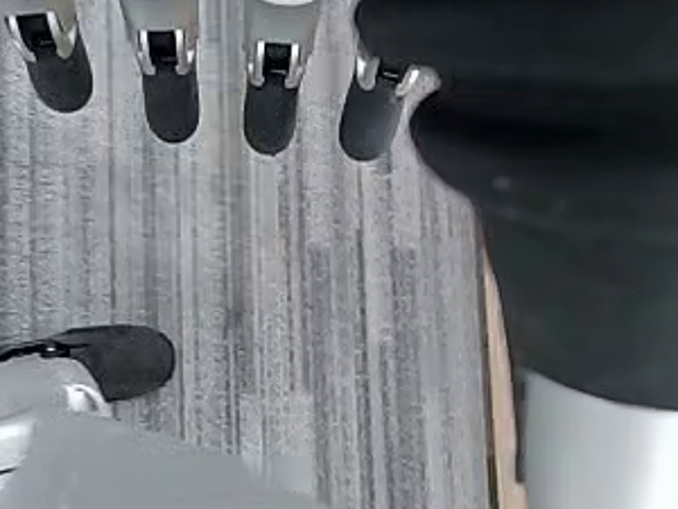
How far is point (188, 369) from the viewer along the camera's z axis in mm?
617

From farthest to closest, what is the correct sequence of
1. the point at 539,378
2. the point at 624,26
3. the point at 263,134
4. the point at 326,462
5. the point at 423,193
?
the point at 423,193
the point at 326,462
the point at 263,134
the point at 539,378
the point at 624,26

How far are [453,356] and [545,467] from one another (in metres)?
0.672

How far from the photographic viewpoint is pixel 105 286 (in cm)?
59.4

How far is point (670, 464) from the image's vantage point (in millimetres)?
77

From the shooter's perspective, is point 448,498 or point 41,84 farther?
point 448,498

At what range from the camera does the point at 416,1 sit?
0.217 ft

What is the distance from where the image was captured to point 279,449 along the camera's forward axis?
0.646m

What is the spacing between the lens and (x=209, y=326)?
631mm

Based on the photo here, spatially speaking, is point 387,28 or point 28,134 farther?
point 28,134

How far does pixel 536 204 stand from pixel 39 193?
1.922 ft

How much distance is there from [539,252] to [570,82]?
0.051 feet

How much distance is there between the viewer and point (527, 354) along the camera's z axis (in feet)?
0.254

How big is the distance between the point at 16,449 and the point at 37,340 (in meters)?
0.326

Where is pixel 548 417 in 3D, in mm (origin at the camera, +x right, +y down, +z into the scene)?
(22, 18, 80)

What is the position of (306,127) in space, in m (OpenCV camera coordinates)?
(-0.034, -0.122, 0.703)

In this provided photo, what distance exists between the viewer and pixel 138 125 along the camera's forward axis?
2.064 feet

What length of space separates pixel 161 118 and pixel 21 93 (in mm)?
464

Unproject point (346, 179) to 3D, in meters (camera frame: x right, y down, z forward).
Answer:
(0.006, -0.073, 0.717)

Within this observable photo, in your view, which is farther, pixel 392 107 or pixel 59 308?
pixel 59 308

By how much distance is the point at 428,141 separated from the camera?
74 mm

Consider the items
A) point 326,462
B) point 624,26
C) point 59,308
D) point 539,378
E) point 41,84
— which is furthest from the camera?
point 326,462
